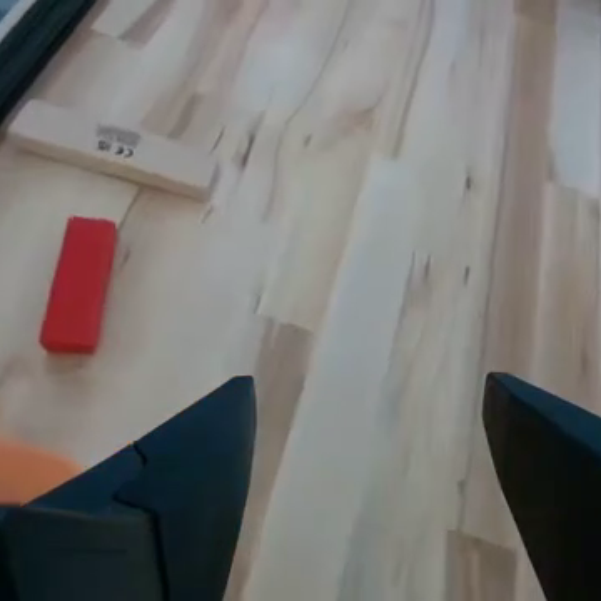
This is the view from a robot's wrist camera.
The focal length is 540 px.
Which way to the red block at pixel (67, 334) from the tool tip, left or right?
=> Left
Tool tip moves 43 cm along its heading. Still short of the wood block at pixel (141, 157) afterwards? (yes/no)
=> No
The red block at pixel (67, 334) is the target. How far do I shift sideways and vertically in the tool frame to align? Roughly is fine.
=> 14 cm left, then 5 cm down
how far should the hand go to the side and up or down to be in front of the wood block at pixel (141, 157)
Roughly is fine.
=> 12 cm left, then 3 cm up
